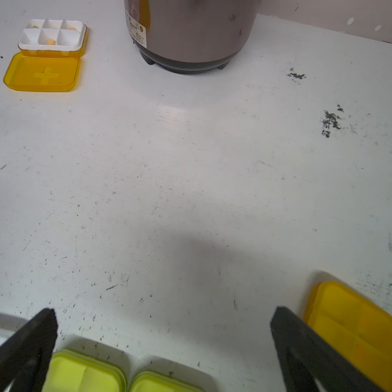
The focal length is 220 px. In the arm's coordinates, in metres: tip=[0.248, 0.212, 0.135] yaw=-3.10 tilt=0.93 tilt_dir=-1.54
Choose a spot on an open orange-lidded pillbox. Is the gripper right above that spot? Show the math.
Open orange-lidded pillbox: at (43, 73)
Going straight down, the gripper lands at: (164, 315)
Offset right in the picture ≈ -0.183 m
Offset up in the picture ≈ 0.298 m
Picture right, in the arm's axes = (cos(yaw), sin(yaw)) = (cos(-3.10), sin(-3.10)) = (-0.999, -0.042)
Picture up, in the arm's axes = (-sin(yaw), cos(yaw)) = (0.042, -0.999)
Move = offset right × picture right + offset up × picture up = -0.183 × (-0.999, -0.042) + 0.298 × (0.042, -0.999) = (0.195, -0.290) m
Target = tip + move = (0.248, 0.212) + (0.195, -0.290) = (0.443, -0.078) m
Length of the move = √(0.195² + (-0.290)²) = 0.349 m
Lined up (within 0.02 m)? 0.349 ≥ 0.02, so no
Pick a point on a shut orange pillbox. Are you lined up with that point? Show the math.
Shut orange pillbox: at (355, 332)
Going straight down, the gripper lands at: (164, 315)
Offset right in the picture ≈ 0.166 m
Offset up in the picture ≈ -0.012 m
Picture right, in the arm's axes = (cos(yaw), sin(yaw)) = (cos(-3.10), sin(-3.10)) = (-0.999, -0.042)
Picture up, in the arm's axes = (-sin(yaw), cos(yaw)) = (0.042, -0.999)
Move = offset right × picture right + offset up × picture up = 0.166 × (-0.999, -0.042) + (-0.012) × (0.042, -0.999) = (-0.166, 0.005) m
Target = tip + move = (0.248, 0.212) + (-0.166, 0.005) = (0.082, 0.217) m
Length of the move = √((-0.166)² + 0.005²) = 0.166 m
Lined up (within 0.02 m)? 0.166 ≥ 0.02, so no
